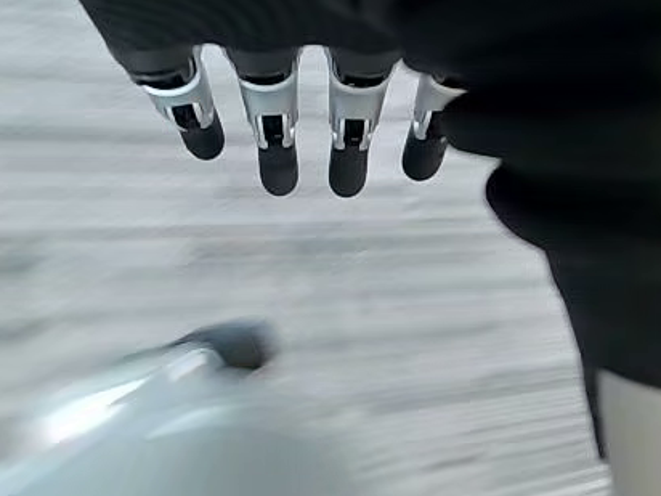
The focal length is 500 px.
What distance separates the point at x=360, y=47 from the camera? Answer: ~9.2 cm
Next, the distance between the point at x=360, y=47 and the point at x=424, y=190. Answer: ~54.0 cm
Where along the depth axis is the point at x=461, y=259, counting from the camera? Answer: ~62.8 cm
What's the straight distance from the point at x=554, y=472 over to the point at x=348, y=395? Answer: ~30.3 cm
